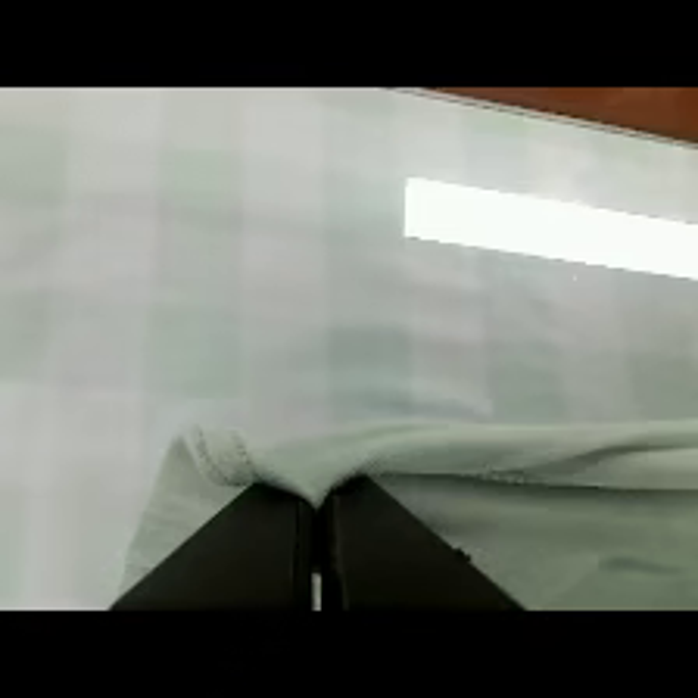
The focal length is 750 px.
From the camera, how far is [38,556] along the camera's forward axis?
10.61 inches

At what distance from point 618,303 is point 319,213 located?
15.7cm

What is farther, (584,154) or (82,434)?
(584,154)

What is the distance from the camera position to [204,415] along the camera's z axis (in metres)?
0.30

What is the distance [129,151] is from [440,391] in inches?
6.96

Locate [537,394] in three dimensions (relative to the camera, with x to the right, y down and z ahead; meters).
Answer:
(0.098, 0.015, 0.345)

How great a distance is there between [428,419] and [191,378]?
0.10 metres

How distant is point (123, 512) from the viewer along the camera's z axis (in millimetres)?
282

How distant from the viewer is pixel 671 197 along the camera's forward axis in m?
0.41

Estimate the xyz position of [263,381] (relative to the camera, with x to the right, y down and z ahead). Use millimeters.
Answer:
(-26, 9, 315)

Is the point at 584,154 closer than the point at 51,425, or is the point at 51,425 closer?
the point at 51,425

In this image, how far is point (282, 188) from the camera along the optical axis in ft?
1.15

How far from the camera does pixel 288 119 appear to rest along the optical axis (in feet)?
1.20

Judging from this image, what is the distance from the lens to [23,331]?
0.30 meters

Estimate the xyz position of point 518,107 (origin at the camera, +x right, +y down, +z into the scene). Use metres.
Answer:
(0.106, -0.139, 0.411)

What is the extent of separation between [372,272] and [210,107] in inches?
4.36

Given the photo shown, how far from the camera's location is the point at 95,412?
293 mm

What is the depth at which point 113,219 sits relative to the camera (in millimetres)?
324

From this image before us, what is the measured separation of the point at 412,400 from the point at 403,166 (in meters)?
0.12

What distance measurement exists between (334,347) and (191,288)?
0.220ft
